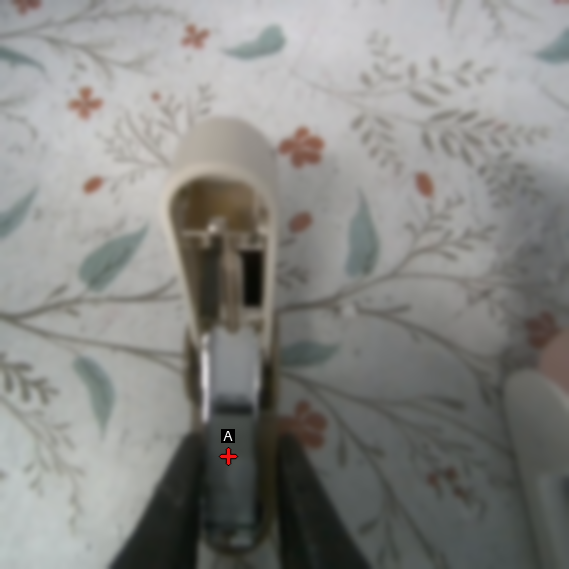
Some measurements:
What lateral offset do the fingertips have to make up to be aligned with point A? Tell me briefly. Close to 0.2 cm left.
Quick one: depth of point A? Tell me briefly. Point A sits about 8.6 cm away.
